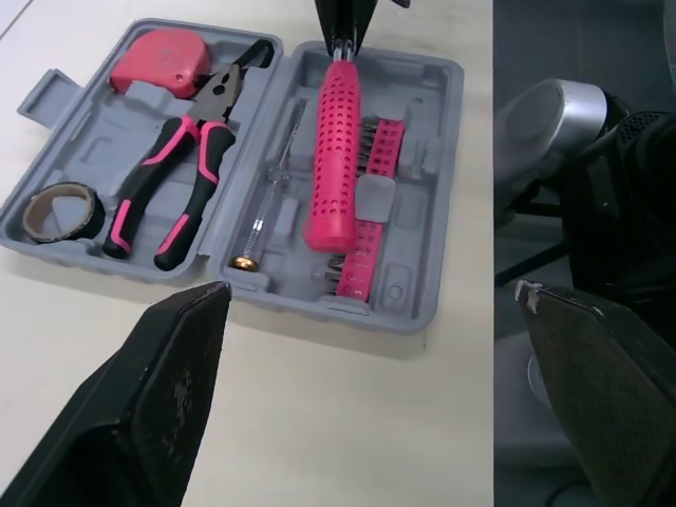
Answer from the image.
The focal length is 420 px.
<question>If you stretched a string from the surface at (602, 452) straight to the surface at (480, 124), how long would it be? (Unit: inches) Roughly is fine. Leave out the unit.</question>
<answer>10</answer>
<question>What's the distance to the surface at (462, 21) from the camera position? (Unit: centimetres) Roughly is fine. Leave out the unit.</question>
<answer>34</answer>
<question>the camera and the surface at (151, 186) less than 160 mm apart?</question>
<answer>no</answer>
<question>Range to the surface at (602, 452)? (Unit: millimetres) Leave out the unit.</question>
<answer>71</answer>
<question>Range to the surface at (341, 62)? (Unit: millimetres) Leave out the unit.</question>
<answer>220</answer>
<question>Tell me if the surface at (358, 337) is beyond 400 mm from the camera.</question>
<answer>no</answer>
